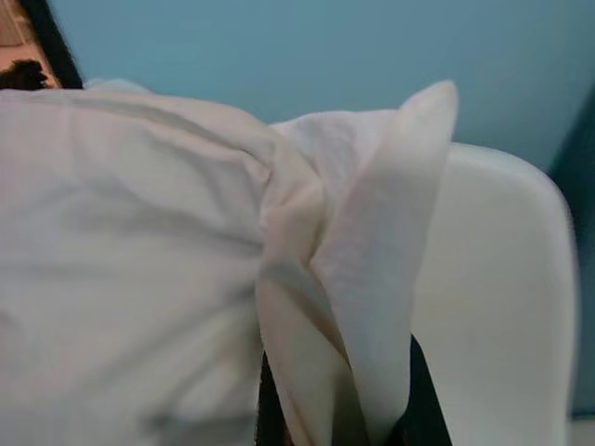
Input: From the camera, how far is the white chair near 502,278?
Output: 0.33 m.
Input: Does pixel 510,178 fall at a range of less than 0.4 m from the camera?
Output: Yes.
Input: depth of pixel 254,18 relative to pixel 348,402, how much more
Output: 0.20 m.
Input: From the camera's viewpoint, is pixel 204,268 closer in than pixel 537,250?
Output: Yes.
